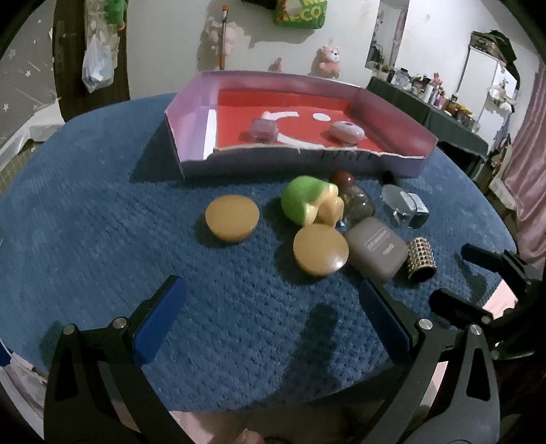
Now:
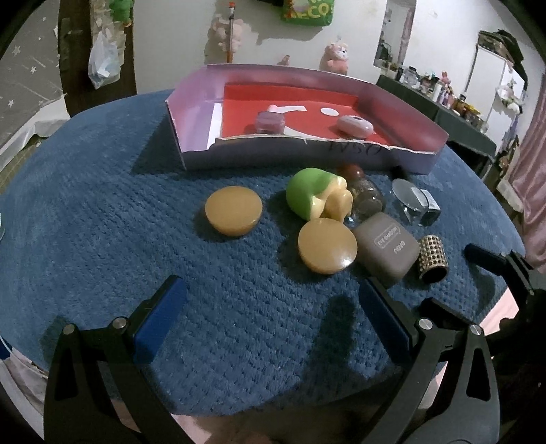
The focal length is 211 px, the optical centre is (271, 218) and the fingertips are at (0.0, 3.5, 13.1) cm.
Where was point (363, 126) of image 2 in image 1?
[354, 132]
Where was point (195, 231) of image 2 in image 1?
[196, 238]
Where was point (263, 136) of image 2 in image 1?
[259, 146]
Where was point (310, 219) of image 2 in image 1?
[304, 225]
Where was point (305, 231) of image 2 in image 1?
[299, 237]
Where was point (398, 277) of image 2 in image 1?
[387, 278]
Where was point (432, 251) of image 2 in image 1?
[420, 253]
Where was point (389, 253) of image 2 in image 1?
[379, 255]
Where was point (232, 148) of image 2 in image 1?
[229, 158]
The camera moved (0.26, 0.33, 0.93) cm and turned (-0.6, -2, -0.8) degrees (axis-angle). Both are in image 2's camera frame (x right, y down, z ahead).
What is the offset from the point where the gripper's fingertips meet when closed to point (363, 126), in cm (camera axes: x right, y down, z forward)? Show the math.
Same point in image 1: (354, 132)
Lens distortion: too large to triangulate
Estimated depth ≈ 24.6 cm
Right of the camera ≈ 12.4 cm
Down from the camera ≈ -12.4 cm
Offset = (right, down, depth) − fingertips = (12.4, -12.4, 24.6) − (0.0, 3.5, 13.1) = (12.4, -15.9, 11.5) cm
Between the fingers? no
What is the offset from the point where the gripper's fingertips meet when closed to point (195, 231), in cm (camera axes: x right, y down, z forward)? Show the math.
Same point in image 1: (196, 238)
Lens distortion: small
With the camera's turn undone = (196, 238) rotated by (0.6, 2, 0.8) degrees = (204, 235)
Disparity in x = 204 − 195 = 9 px, too small to triangulate
Estimated depth ≈ 13.7 cm
Right of the camera ≈ -5.2 cm
Down from the camera ≈ 0.9 cm
Offset = (right, down, depth) − fingertips = (-5.2, 0.9, 13.7) − (0.0, 3.5, 13.1) = (-5.2, -2.6, 0.6) cm
Between the fingers? no
